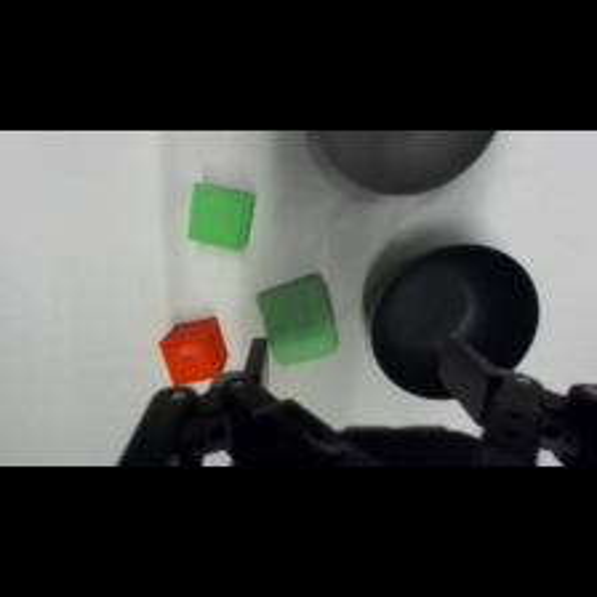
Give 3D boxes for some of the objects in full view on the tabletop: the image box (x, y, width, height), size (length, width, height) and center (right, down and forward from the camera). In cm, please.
1. red cube: [160, 317, 69, 69], [6.3, 6.2, 5.3], [-11.6, 5.9, 38.2] cm
2. green cube: [259, 275, 79, 90], [9.5, 8.0, 4.9], [0.5, 2.9, 37.7] cm

